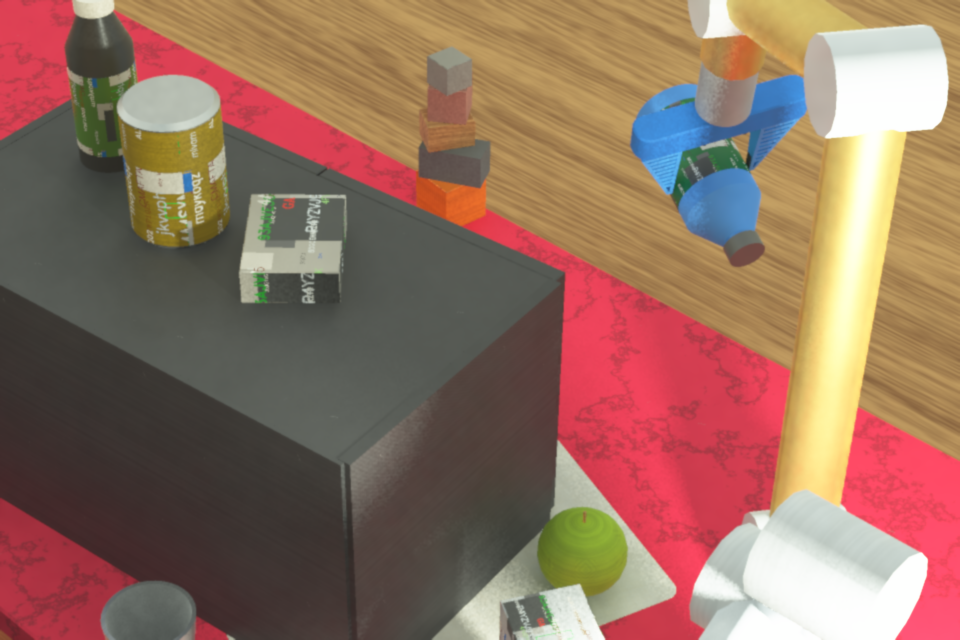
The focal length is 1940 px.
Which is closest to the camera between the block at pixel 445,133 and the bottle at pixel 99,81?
the bottle

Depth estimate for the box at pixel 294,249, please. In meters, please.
about 1.39m

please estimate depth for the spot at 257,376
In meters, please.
about 1.33m

